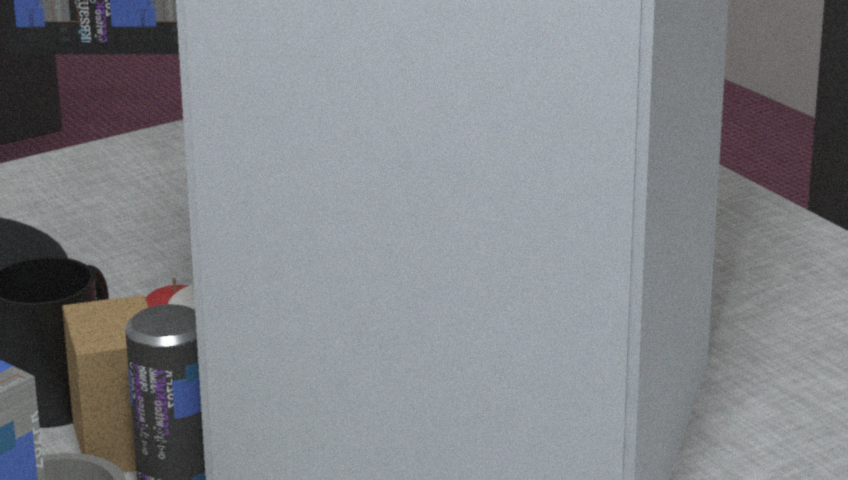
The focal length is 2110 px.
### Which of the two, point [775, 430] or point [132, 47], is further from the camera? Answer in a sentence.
Comparing point [775, 430] with point [132, 47], the object at greater depth is point [132, 47].

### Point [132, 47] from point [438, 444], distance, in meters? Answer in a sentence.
The estimated distance from point [438, 444] to point [132, 47] is 0.69 m.

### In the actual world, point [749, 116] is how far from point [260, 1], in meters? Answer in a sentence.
The real-world distance between point [749, 116] and point [260, 1] is approximately 3.16 m.

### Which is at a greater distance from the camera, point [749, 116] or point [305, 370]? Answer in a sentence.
Given point [749, 116] and point [305, 370], the farther one from the lens is point [749, 116].

